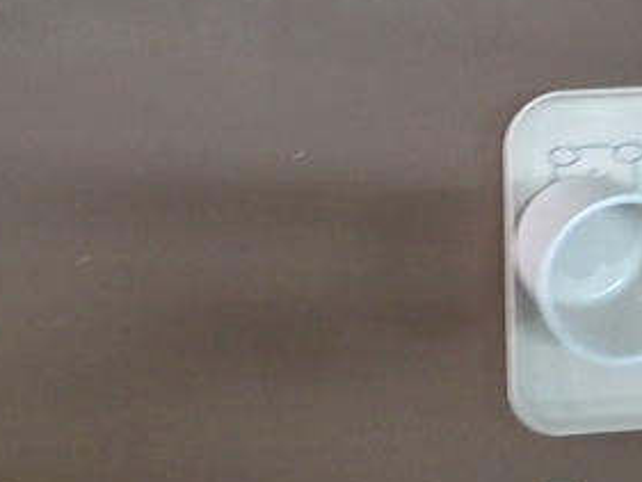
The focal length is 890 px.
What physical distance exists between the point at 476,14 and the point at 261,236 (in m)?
0.187

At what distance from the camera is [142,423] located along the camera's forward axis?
1.880ft

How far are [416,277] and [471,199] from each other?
0.195ft

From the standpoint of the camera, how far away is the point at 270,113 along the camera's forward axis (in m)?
0.529

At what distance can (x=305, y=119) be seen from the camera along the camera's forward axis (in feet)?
1.742

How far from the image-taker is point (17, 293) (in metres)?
0.550

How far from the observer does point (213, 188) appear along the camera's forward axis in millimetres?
539

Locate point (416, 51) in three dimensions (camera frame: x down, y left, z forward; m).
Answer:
(-0.114, -0.057, 0.524)

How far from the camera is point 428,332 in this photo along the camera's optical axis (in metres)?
0.566

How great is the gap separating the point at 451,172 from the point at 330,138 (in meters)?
0.078

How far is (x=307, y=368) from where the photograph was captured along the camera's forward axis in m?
0.568

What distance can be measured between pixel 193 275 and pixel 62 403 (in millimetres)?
117

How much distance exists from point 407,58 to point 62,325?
268 mm

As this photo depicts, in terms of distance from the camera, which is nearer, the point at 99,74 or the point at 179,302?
the point at 99,74

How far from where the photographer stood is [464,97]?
531 millimetres

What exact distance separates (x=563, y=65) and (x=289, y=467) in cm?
30.8

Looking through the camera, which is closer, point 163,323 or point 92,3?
point 92,3

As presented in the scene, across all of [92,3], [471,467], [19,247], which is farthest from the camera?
[471,467]

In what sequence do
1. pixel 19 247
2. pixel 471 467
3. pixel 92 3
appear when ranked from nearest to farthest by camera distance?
pixel 92 3
pixel 19 247
pixel 471 467

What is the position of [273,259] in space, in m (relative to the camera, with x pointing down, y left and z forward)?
(0.011, 0.029, 0.550)

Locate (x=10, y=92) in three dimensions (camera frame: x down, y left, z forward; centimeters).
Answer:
(-8.8, 18.4, 52.1)

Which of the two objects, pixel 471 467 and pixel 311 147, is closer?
pixel 311 147

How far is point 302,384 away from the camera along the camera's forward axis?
0.571 meters
